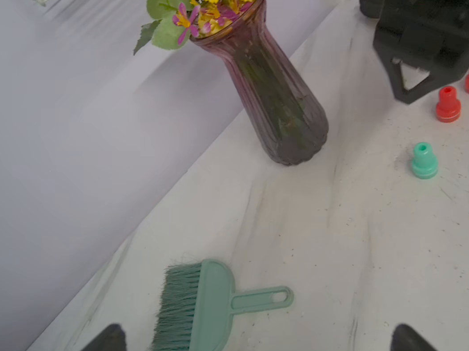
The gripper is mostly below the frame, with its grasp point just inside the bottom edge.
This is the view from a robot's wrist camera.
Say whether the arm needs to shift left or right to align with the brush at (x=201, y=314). left
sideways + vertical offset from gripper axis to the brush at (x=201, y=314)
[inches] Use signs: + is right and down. [-3, 9]
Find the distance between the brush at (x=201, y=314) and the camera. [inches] 15
